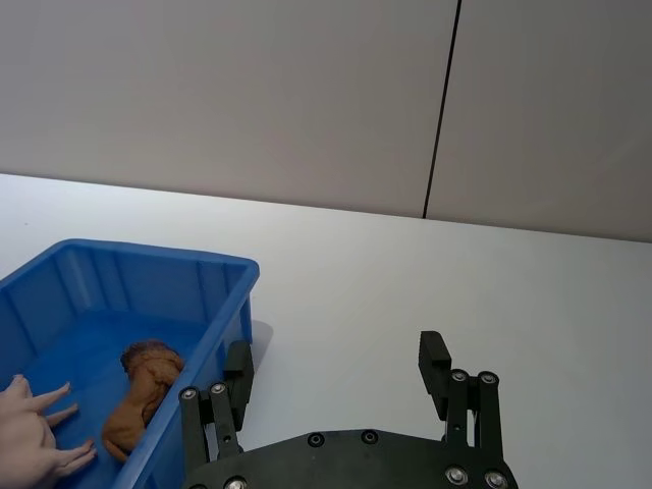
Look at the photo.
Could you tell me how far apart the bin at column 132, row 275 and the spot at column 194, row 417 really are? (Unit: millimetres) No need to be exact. 239 millimeters.
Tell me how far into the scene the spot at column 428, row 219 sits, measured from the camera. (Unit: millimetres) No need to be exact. 560 millimeters.
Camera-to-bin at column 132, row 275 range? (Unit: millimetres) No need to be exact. 343 millimeters.
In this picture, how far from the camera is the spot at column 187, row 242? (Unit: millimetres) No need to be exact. 485 millimeters.
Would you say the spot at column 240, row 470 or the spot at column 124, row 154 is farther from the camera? The spot at column 124, row 154.
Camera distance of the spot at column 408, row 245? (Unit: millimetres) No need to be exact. 493 millimeters.
